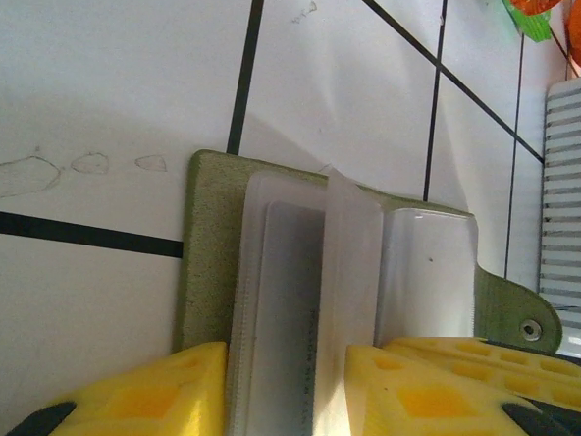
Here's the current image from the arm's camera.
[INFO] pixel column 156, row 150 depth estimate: 0.089m
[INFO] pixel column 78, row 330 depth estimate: 0.077m
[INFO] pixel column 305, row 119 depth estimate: 0.121m
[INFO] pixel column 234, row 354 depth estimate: 0.091m
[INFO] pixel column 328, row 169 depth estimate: 0.128m
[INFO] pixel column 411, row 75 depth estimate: 0.162m
